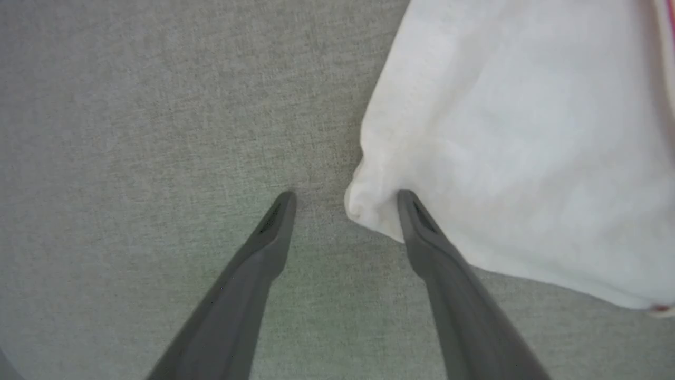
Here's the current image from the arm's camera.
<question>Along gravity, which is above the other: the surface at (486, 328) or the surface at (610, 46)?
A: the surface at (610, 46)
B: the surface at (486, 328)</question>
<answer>B</answer>
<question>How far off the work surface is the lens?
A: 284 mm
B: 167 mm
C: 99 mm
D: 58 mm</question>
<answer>C</answer>
